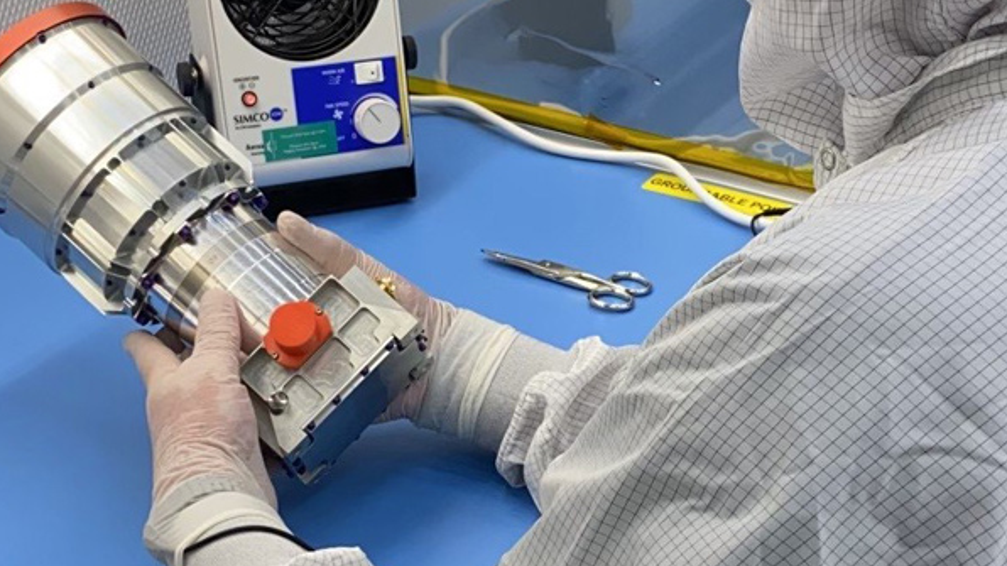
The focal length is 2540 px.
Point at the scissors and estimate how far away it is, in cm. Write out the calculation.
Location: (583, 281)
Edge pixels: (482, 254), (647, 298)
Span in pixels = √((647 - 482)² + (298 - 254)²) = 171 px
True span ≈ 12.0 cm
Distance from the camera = focal length × true span / span in pixels = 2540 × 12.0 / 171 = 178.2 cm
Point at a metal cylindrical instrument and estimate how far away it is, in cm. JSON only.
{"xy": [163, 223], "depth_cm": 157.5}
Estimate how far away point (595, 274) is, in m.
1.810
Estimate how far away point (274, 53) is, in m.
1.842
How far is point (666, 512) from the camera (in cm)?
117.3
